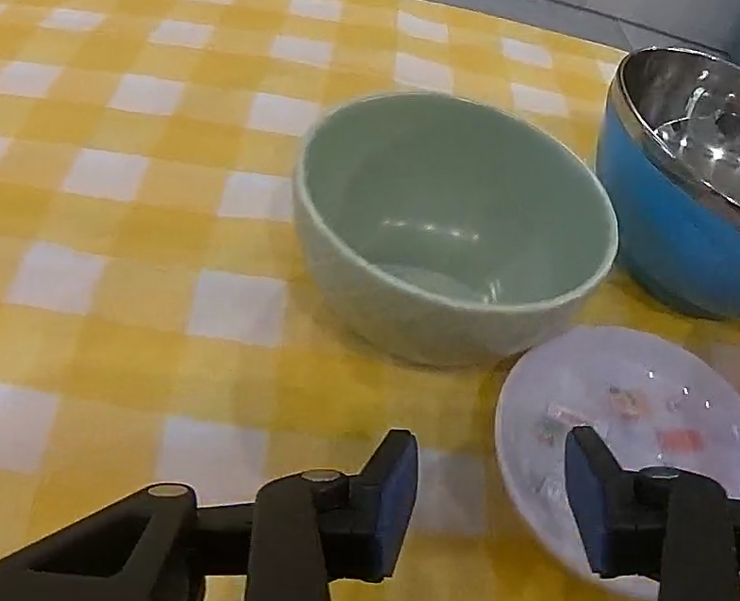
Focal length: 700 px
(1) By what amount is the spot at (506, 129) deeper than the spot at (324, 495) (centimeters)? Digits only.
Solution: 13.5
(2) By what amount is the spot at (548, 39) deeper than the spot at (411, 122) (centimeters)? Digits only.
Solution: 18.1
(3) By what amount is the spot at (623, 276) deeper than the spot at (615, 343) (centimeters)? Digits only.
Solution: 4.4
